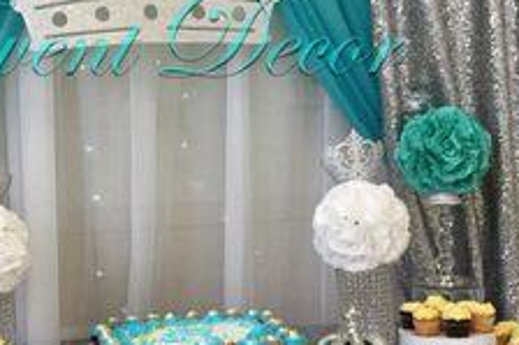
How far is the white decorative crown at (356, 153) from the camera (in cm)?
260.2
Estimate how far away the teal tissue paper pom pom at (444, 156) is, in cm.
254.7
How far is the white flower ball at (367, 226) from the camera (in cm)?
241.6
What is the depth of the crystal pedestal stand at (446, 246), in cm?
278.9
